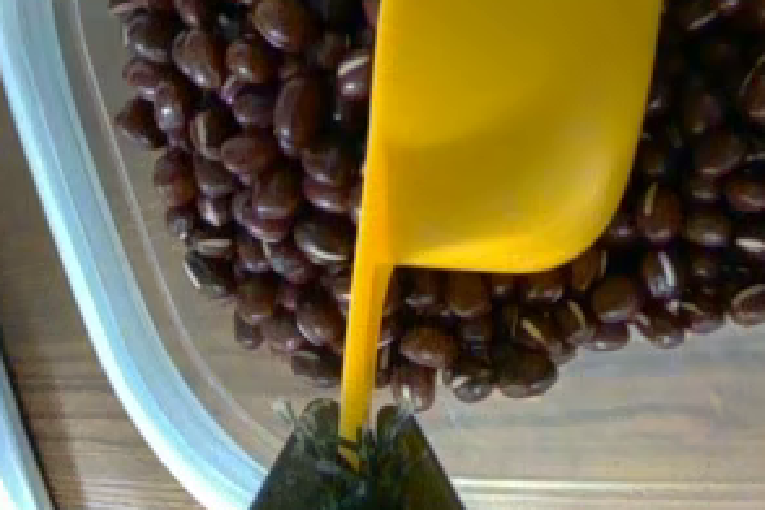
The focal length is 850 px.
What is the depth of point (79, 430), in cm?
29.5
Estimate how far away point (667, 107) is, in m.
0.112
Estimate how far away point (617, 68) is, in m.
0.095
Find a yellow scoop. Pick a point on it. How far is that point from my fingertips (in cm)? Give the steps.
Where the fingertips would meet: at (368, 446), depth ≈ 9.5 cm
Yellow scoop: at (519, 19), depth ≈ 9.4 cm
Ahead = object depth - fingertip depth = 9.4 - 9.5 = -0.1 cm
Right of the fingertips ≈ 1.7 cm
Down from the fingertips ≈ -4.8 cm
Distance = √(ahead² + right² + down²) = √((-0.1)² + 1.7² + (-4.8)²) = 5.1 cm
